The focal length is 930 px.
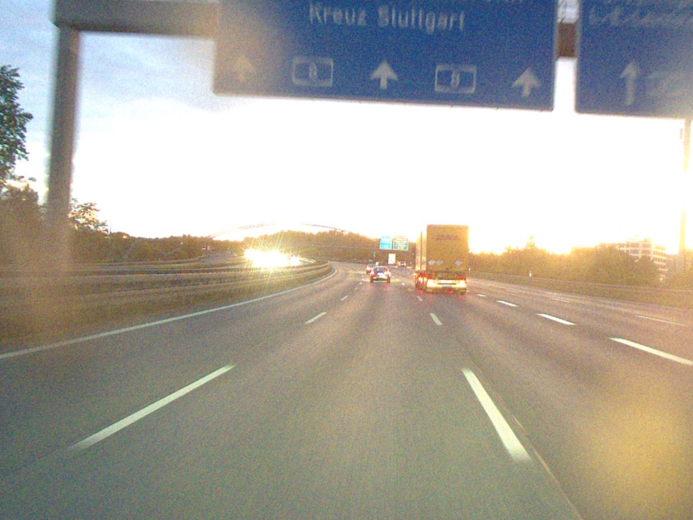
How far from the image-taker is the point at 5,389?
11972 mm

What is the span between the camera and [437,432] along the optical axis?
869cm

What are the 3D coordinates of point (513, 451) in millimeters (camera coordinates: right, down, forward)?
(1414, 1547, 7761)

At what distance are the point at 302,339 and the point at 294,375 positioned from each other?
6.63 m

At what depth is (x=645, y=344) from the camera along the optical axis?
62.5ft

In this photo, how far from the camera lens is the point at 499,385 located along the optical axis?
1226cm

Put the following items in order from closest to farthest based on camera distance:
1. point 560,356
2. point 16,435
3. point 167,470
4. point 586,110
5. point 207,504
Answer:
point 207,504 < point 167,470 < point 16,435 < point 560,356 < point 586,110

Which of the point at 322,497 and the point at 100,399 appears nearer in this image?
the point at 322,497

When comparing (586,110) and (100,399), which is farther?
(586,110)

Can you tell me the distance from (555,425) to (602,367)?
19.0ft

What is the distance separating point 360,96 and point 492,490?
1891 cm

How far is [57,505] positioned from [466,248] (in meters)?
48.8

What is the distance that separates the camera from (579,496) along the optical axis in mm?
6253

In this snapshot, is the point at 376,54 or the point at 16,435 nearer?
the point at 16,435

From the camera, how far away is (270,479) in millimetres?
6882

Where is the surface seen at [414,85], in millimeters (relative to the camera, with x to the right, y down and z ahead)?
(1802, -4366, 24295)

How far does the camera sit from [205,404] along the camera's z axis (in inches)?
414

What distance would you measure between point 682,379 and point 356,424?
601 cm

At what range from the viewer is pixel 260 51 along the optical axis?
2467 cm

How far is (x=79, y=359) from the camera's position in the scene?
15.7 meters

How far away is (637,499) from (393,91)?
19.1 meters

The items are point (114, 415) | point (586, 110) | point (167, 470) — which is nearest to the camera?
point (167, 470)

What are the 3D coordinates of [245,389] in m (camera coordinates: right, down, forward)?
(-1.28, 1.57, 12.00)
